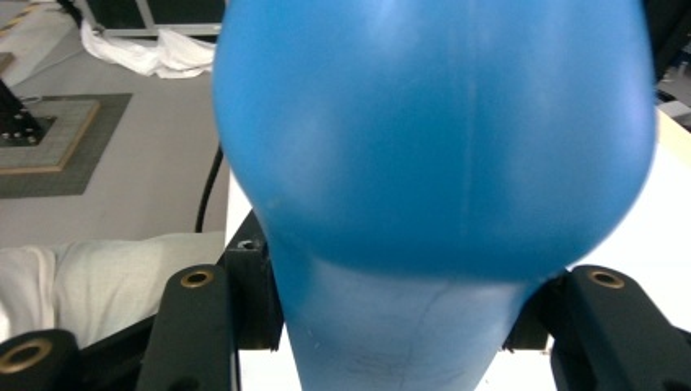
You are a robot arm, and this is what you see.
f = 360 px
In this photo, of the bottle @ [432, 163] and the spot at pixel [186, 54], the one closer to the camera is the bottle @ [432, 163].
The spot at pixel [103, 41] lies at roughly 6 feet from the camera.
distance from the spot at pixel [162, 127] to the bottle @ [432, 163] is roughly 5 feet
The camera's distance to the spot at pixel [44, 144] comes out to 4 feet.
